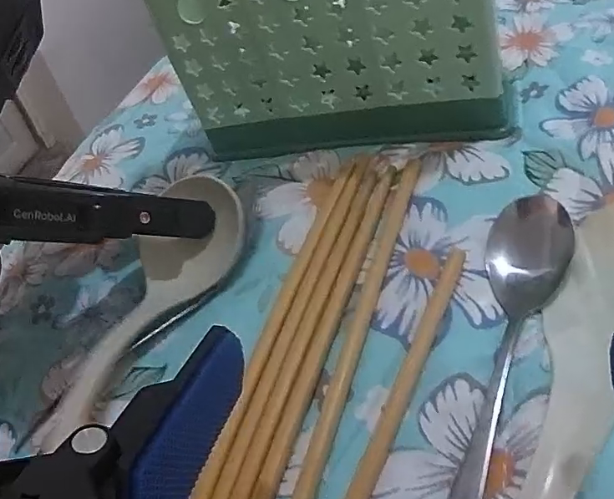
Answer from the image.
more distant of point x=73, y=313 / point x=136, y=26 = point x=136, y=26
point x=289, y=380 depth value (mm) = 184
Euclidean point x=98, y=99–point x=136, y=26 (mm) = 292
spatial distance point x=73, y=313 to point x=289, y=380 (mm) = 139
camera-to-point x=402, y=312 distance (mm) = 189
